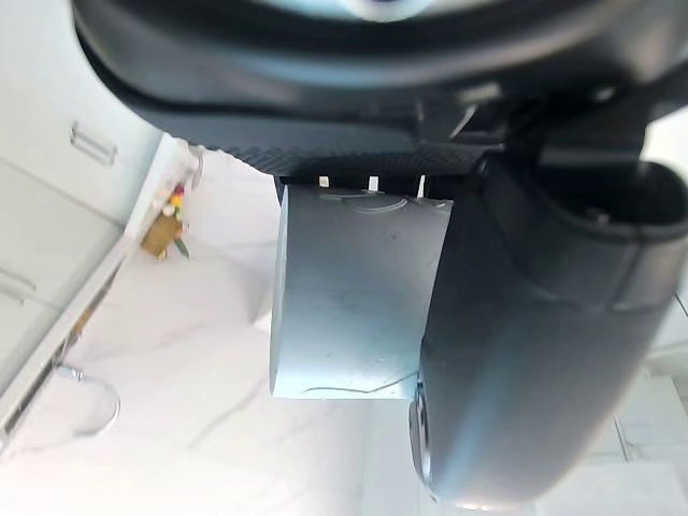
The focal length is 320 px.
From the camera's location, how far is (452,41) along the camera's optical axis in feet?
0.13

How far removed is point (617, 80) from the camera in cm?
4.1

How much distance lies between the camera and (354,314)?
0.273 feet

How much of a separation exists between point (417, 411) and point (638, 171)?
6.5 cm

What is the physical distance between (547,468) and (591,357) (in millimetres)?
28

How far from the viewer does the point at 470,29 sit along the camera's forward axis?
39 millimetres

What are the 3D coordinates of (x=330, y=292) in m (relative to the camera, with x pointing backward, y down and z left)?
(-0.082, 0.005, 0.008)

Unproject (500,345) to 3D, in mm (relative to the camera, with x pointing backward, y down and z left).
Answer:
(-51, 12, -22)

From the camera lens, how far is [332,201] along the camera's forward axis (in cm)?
9.0

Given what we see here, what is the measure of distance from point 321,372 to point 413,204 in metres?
0.05

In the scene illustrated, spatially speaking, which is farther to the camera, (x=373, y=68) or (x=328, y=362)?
(x=328, y=362)

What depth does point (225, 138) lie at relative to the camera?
56mm

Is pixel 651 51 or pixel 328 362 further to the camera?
pixel 328 362

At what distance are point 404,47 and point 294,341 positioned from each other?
2.63 inches

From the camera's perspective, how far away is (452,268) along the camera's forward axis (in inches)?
2.30

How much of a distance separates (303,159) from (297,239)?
0.02 m

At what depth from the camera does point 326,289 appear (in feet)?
0.27

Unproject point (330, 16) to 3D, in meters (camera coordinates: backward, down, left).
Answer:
(-0.039, -0.031, 0.004)

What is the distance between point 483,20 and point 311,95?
2.3 centimetres

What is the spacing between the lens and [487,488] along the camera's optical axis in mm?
66

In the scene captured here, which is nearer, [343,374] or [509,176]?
[509,176]
